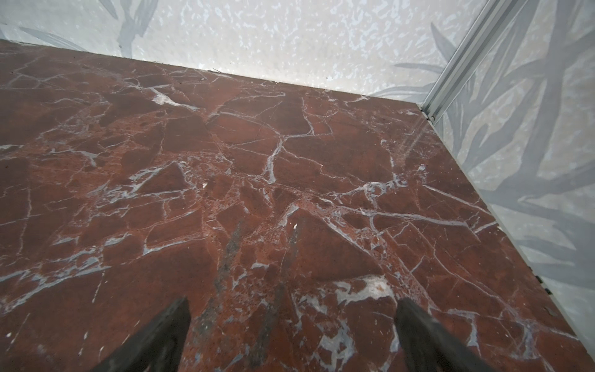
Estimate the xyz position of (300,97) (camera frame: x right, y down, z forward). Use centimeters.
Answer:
(1.7, -14.4, 35.7)

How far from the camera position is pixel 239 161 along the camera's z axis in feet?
0.810

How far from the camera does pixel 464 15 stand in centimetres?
34.8

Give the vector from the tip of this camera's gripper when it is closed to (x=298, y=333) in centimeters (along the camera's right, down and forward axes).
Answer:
(0.7, 4.8, 5.8)

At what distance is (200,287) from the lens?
16.0 centimetres

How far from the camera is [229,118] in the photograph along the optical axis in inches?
11.56

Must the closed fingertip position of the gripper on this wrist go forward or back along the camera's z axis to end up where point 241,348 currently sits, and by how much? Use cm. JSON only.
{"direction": "forward", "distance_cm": 4.7}

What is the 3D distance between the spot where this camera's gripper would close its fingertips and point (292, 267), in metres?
0.087

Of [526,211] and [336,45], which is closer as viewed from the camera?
[526,211]

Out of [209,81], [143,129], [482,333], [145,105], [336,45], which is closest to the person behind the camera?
[482,333]

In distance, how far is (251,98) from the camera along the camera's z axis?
333mm

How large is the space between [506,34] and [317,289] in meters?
0.465

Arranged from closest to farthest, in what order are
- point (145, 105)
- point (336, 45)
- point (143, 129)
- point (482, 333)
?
1. point (482, 333)
2. point (143, 129)
3. point (145, 105)
4. point (336, 45)

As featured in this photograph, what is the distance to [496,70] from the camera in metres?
0.341

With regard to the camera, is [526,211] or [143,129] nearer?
[143,129]

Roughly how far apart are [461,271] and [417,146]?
0.594ft

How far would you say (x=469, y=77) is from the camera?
0.381 metres

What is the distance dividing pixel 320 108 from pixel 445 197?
8.49 inches

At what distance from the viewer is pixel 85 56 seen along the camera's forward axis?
335 millimetres

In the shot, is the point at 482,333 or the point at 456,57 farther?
the point at 456,57

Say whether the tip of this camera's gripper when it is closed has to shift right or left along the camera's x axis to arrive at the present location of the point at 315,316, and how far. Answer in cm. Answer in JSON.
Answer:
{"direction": "right", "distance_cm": 2.1}

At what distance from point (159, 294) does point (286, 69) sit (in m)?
0.392

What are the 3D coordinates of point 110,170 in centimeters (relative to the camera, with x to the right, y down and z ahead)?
(-18.2, -1.6, 21.2)

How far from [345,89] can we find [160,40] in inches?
13.97

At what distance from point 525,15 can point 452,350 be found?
47.4 centimetres

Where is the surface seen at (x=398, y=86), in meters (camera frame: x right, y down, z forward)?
(0.224, -0.194, 0.430)

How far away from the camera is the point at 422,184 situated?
271 mm
